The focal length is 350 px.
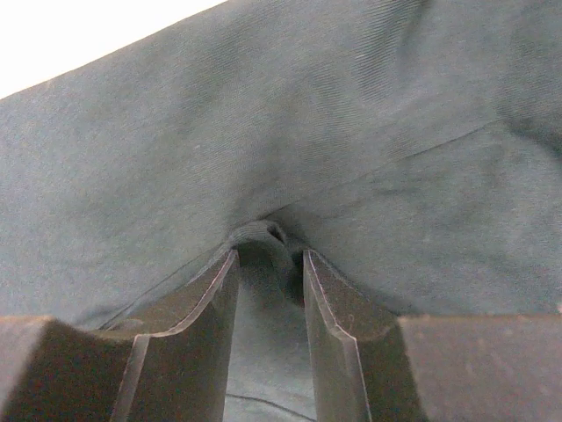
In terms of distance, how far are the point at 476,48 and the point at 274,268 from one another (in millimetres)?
113

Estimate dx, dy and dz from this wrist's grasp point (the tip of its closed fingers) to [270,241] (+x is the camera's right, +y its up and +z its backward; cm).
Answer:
(0.1, 0.8, 0.6)

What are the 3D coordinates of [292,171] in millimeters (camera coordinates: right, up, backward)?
(4, 17, -140)

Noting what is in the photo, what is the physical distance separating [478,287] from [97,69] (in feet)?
0.589

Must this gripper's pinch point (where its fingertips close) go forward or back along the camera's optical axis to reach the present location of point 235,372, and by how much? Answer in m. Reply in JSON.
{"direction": "forward", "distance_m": 0.023}

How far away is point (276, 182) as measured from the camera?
5.60 inches

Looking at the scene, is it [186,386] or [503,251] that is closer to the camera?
[186,386]

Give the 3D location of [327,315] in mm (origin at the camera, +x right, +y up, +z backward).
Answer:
(10, -24, -80)

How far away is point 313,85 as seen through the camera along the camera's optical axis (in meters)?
0.127

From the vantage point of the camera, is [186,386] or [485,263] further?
[485,263]

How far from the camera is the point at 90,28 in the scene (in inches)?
5.29

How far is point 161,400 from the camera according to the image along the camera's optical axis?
0.061 metres

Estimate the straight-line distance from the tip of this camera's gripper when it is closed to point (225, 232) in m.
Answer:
0.022

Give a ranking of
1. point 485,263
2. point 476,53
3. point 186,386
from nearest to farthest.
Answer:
point 186,386, point 476,53, point 485,263

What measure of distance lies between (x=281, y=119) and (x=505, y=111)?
0.268ft

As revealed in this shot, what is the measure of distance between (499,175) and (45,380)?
0.148 meters

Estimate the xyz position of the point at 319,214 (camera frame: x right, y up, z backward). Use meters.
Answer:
(0.015, -0.001, -0.146)

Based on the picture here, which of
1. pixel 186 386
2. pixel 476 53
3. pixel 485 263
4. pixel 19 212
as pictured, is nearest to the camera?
pixel 186 386

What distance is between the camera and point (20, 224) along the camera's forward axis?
0.537 feet

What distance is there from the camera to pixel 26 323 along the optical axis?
34 mm

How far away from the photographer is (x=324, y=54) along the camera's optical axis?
0.123 meters

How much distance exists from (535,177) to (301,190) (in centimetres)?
8.9

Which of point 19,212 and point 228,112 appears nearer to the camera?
point 228,112

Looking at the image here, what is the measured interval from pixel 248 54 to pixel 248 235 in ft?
0.231

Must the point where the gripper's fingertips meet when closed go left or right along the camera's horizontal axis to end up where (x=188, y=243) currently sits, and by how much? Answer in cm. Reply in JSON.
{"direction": "left", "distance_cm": 3.6}

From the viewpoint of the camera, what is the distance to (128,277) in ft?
0.545

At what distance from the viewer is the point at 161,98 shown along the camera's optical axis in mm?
135
